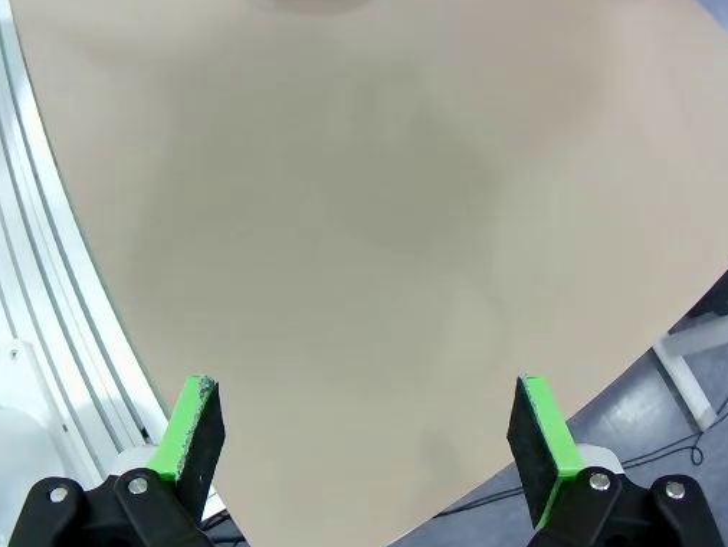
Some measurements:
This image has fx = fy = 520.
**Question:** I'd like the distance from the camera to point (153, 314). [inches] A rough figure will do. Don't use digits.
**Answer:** Twelve inches

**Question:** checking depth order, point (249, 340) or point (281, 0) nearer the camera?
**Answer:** Point (249, 340)

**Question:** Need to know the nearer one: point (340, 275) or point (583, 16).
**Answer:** Point (340, 275)

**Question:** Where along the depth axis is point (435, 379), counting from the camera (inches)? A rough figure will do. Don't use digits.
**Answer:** Twelve inches

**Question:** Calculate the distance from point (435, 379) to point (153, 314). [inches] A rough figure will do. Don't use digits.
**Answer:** Seven inches

